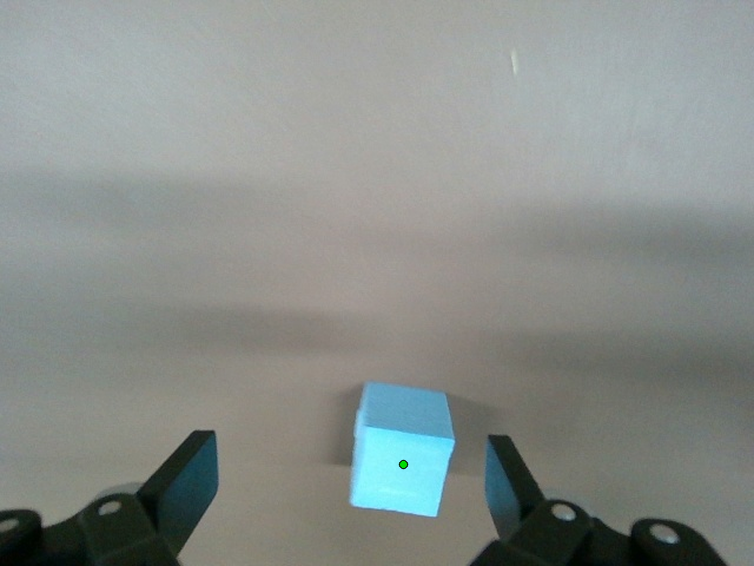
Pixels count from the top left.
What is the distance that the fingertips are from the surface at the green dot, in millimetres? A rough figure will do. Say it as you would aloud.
one hundred nineteen millimetres
